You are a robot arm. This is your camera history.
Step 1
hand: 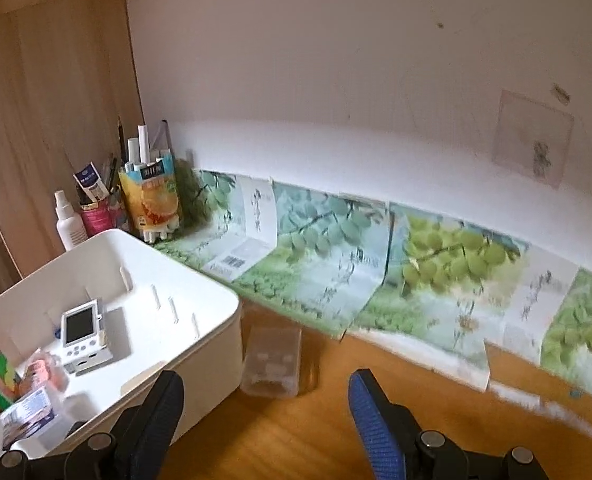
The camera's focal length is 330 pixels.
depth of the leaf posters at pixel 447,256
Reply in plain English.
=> As far as I can tell, the leaf posters at pixel 447,256 are 12.5 inches from the camera.
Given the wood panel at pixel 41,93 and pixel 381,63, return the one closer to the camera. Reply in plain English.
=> The wood panel at pixel 41,93 and pixel 381,63 differ in depth, and the closer of them is pixel 381,63.
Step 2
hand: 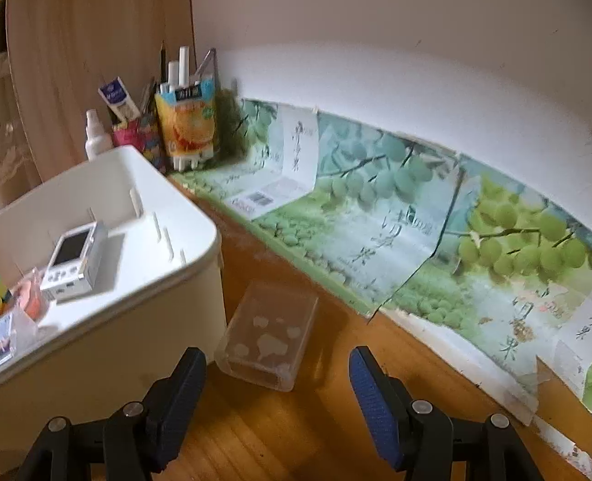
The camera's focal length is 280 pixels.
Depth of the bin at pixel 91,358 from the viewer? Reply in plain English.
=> Along the camera's viewing axis, the bin at pixel 91,358 is 3.5 inches out.
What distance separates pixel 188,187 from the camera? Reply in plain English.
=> The range from the camera to pixel 188,187 is 13.8 inches.
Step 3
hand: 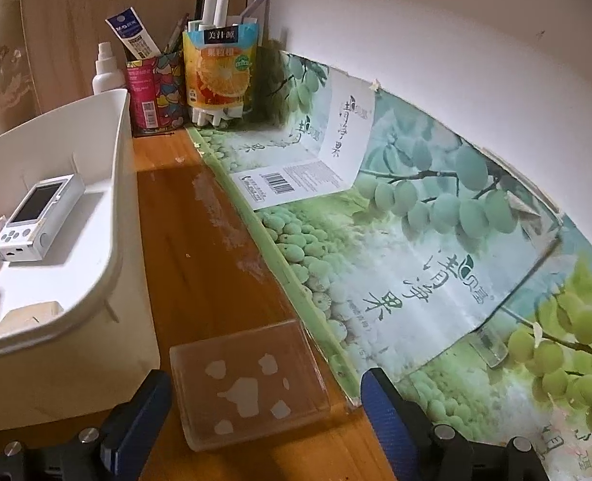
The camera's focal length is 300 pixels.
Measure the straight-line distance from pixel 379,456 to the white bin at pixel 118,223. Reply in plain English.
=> The 3D distance between pixel 379,456 and the white bin at pixel 118,223 comes to 5.8 inches.
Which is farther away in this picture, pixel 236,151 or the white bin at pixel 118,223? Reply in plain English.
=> Of the two, pixel 236,151 and the white bin at pixel 118,223, the farther is pixel 236,151.
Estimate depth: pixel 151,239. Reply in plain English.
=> The camera sees pixel 151,239 at a depth of 7.5 inches.
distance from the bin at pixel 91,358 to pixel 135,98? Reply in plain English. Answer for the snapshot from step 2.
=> Measured in 3D, the distance from the bin at pixel 91,358 to pixel 135,98 is 15.8 inches.
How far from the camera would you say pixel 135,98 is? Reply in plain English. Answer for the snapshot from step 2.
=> The depth of pixel 135,98 is 13.4 inches.
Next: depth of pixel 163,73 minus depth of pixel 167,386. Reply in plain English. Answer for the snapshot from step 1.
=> The additional distance from the camera to pixel 163,73, beyond pixel 167,386, is 13.1 inches.
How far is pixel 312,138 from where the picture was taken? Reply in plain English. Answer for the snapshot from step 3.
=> The z-distance from the camera to pixel 312,138 is 11.6 inches.
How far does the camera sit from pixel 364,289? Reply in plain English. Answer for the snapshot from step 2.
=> As far as I can tell, pixel 364,289 is 8.3 inches from the camera.
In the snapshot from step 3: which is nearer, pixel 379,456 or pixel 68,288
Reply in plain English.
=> Comparing how far pixel 379,456 and pixel 68,288 are from the camera, the nearer is pixel 379,456.
